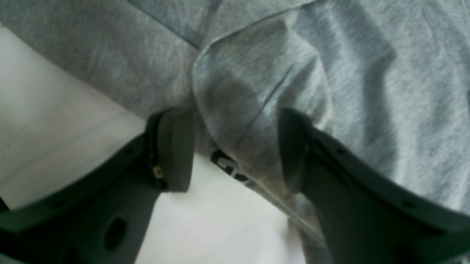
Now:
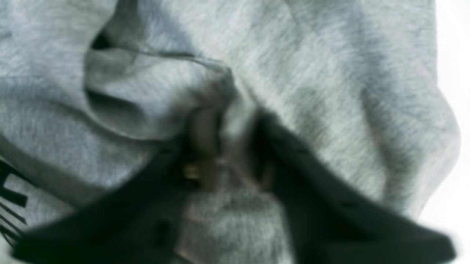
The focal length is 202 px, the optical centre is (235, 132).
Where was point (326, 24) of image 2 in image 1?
out of view
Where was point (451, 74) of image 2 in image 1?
out of view
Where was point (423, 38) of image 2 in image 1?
out of view
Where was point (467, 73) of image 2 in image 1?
out of view
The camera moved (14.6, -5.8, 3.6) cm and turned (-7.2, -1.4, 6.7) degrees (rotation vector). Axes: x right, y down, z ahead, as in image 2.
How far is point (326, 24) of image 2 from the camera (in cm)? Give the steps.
Same point in image 1: out of view, so can't triangulate
Depth ≈ 10.4 cm
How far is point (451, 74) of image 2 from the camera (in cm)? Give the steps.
Same point in image 1: out of view, so can't triangulate
Depth ≈ 12.2 cm
